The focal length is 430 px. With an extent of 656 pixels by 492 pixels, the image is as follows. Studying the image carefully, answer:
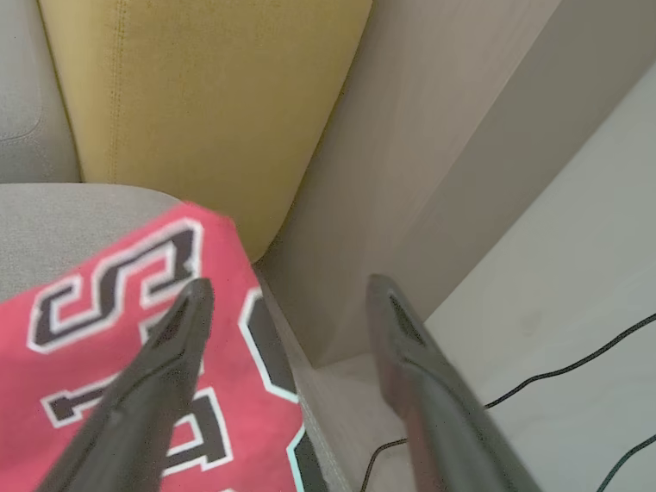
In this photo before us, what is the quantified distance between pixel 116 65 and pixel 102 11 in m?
0.05

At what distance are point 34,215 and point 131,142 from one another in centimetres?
16.7

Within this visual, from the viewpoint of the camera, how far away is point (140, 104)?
445 mm

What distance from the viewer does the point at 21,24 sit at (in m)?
0.60

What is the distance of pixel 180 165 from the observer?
0.51 m

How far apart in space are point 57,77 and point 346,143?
42.1 cm

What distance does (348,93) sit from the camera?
579 mm

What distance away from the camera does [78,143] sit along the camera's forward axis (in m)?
0.52

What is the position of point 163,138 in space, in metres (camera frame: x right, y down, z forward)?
(-0.190, -0.125, 0.477)

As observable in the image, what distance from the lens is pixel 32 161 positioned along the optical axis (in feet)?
1.51

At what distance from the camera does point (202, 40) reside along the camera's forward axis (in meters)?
0.42

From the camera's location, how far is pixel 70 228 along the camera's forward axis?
1.139 feet

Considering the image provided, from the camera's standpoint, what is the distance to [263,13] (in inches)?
16.88

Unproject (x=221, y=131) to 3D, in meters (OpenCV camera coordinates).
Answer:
(-0.128, -0.138, 0.504)

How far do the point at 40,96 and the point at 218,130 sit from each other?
0.24 m

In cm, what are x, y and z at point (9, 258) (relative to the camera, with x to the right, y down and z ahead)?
(-24.0, 1.0, 29.6)
